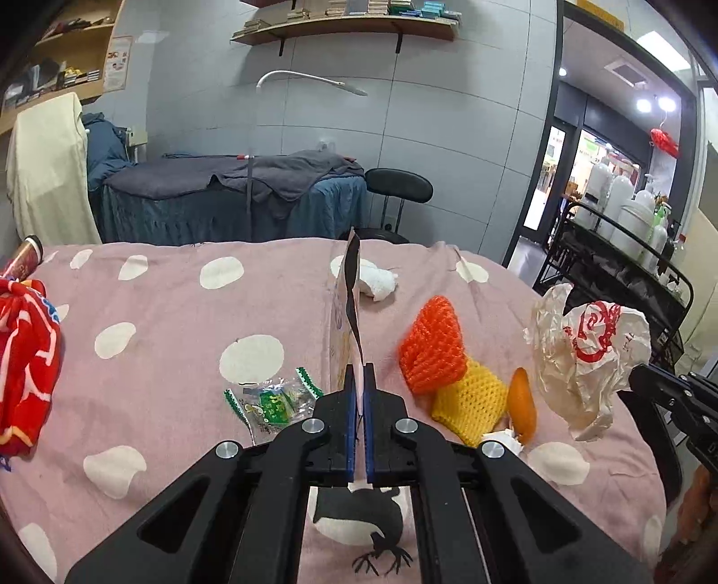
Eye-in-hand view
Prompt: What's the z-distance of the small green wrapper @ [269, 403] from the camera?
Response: ~0.215 m

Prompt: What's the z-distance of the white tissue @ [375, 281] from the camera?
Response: ~0.317 m

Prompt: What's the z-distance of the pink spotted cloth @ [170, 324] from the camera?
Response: ~0.283 m

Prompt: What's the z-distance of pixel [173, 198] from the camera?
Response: ~0.889 m

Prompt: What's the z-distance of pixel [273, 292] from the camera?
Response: ~0.345 m

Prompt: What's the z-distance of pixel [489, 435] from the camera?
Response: ~0.204 m

